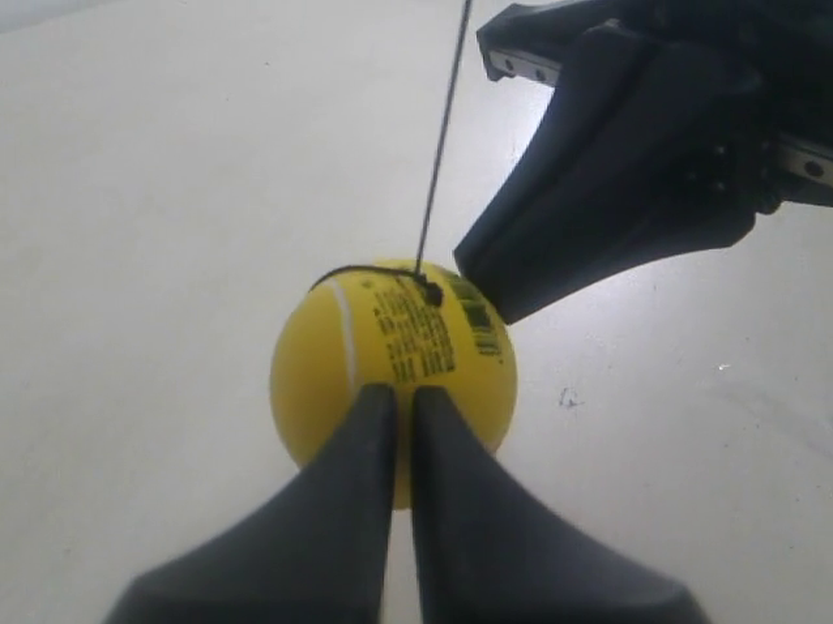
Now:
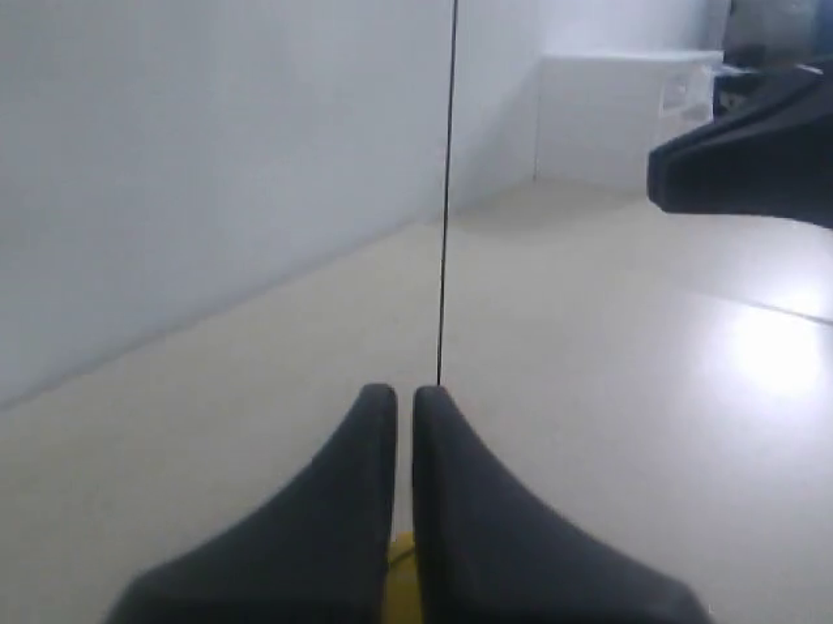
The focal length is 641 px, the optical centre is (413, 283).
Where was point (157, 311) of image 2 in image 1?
out of view
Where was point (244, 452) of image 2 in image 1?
[56, 226]
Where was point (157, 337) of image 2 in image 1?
out of view
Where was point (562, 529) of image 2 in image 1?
on the gripper
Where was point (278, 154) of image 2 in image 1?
out of view
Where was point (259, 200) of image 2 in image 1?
out of view
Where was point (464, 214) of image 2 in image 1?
out of view
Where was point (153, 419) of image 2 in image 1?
out of view
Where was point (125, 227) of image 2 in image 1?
out of view
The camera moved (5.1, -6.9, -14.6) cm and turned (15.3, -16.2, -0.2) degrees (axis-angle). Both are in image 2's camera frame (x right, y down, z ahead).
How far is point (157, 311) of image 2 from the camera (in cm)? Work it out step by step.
In image 1: out of view, so can't triangulate
Depth ≈ 67.5 cm
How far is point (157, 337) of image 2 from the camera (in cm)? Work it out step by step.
In image 1: out of view, so can't triangulate
Depth ≈ 69.1 cm
